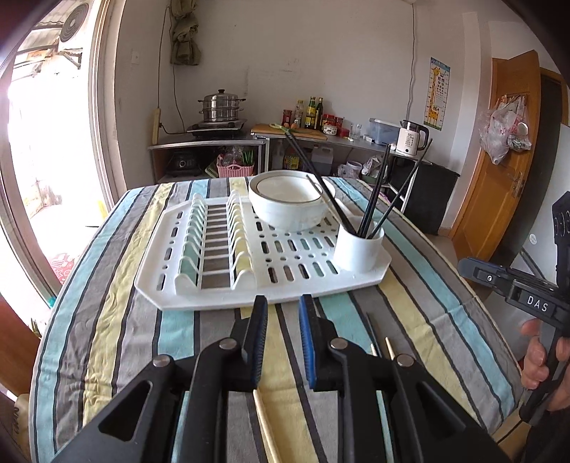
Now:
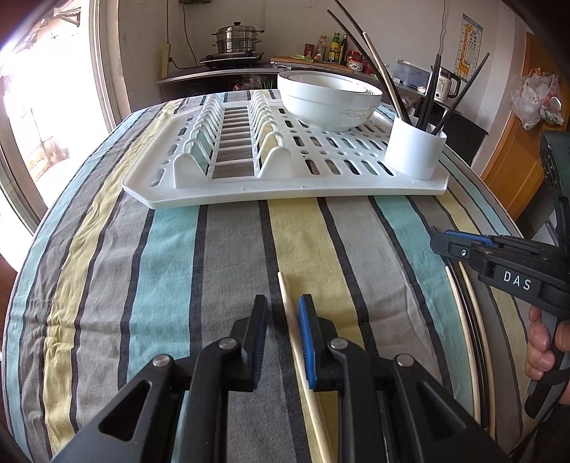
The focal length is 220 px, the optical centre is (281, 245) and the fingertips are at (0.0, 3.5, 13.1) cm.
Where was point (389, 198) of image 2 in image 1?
[332, 296]
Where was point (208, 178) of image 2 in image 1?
[198, 288]
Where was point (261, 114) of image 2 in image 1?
[235, 221]
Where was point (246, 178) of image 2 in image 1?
[225, 290]
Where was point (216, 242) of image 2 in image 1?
[207, 336]
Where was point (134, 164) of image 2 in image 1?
[139, 264]
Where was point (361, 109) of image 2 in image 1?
[315, 215]
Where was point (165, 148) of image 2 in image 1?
[162, 250]
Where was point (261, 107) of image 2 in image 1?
[235, 211]
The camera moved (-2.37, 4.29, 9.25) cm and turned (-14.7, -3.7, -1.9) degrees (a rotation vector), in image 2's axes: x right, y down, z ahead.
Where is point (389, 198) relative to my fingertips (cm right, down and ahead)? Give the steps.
Match in image 1: (332, 296)
Lens distortion: too large to triangulate
Estimated depth ~ 20.2 cm
Right of the camera ~ 11.1 cm
Down from the camera ~ -4.8 cm
Offset = (right, down, depth) - fingertips = (11.1, -4.8, 20.2) - (0.0, 3.5, 13.1) = (11.1, -8.3, 7.1) cm
Between the fingers? no
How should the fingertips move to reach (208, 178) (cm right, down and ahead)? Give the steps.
Match in image 1: (198, 288)
Lens distortion: too large to triangulate
Estimated depth ~ 18.5 cm
Right of the camera ~ -6.7 cm
Down from the camera ~ -6.1 cm
Offset = (right, down, depth) - fingertips = (-6.7, -6.1, 18.5) - (0.0, 3.5, 13.1) = (-6.7, -9.6, 5.4) cm
Between the fingers? no
